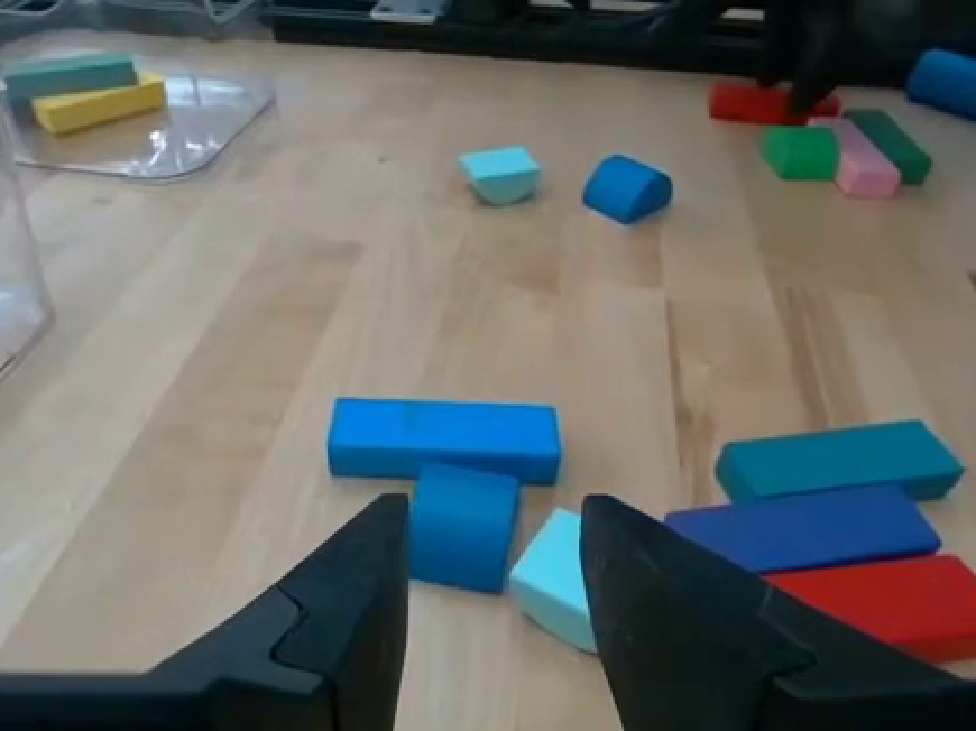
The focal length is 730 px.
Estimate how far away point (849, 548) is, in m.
0.204
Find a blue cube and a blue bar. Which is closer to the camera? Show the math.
Blue cube: pixel (465, 523), depth: about 20.5 cm
Blue bar: pixel (443, 438), depth: about 23.4 cm
Depths: 20.5 < 23.4
Answer: blue cube
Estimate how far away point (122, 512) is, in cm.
23.1
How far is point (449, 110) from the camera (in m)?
0.469
